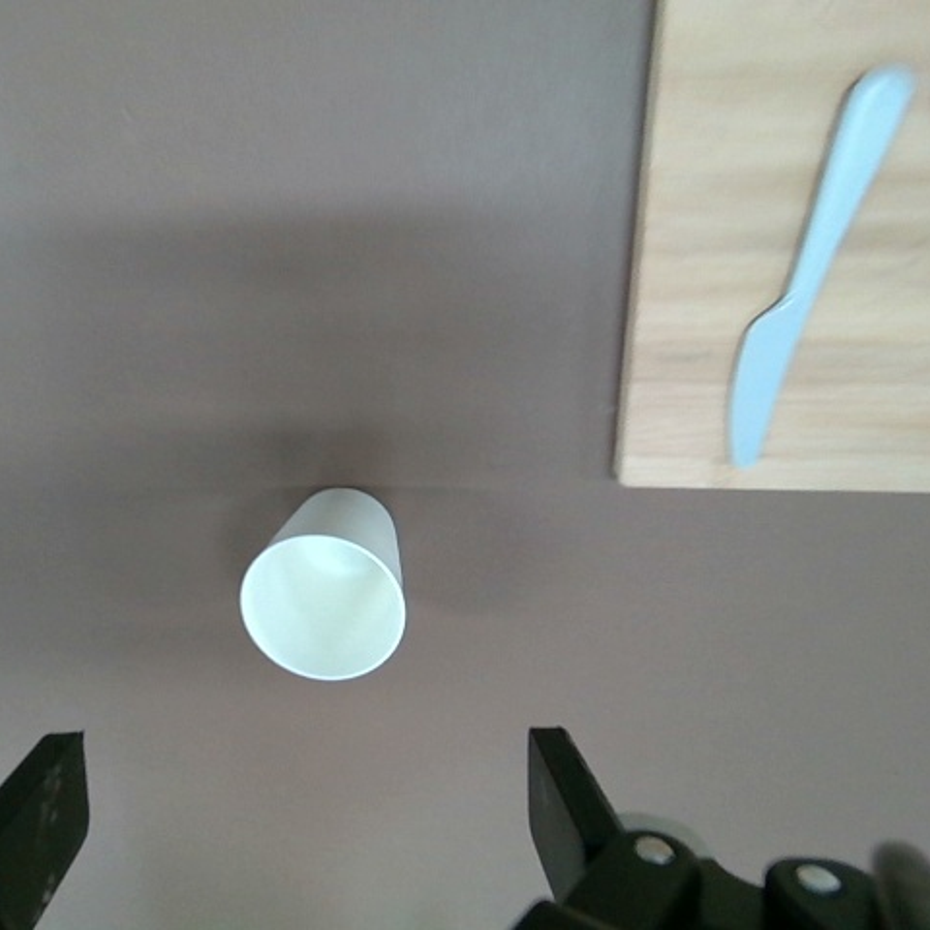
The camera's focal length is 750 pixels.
### Hey, is the hand aimed at the cup to within about 50 mm? Return a boolean.
true

### How far would my fingertips travel in a straight line to get to the white knife at pixel 876,105? Tell me briefly.
Around 333 mm, I'd say.

### Along the gripper's pointing direction, how far is the fingertip plane from the cup? Tell me briefly.
Roughly 212 mm ahead of the tips.

### Operator question: how far should I jog the arm left/right and up/down to center on the wooden cutting board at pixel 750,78? Reply in plain English.
174 mm right and 202 mm up to line up with the wooden cutting board.

